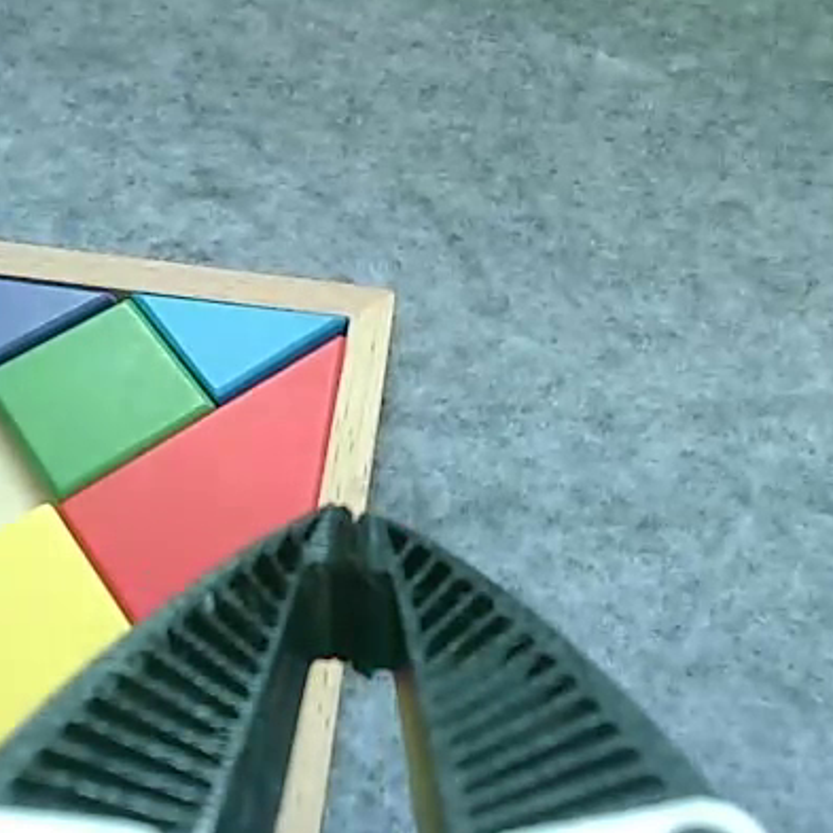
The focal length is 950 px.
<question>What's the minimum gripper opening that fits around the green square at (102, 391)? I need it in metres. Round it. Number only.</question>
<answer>0.03</answer>
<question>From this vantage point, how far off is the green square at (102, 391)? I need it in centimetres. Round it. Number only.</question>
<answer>20</answer>
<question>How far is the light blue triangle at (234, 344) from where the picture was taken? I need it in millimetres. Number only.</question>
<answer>204</answer>
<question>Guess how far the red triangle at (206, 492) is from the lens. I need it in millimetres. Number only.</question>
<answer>185</answer>
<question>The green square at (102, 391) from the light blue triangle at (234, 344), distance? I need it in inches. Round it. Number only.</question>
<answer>1</answer>
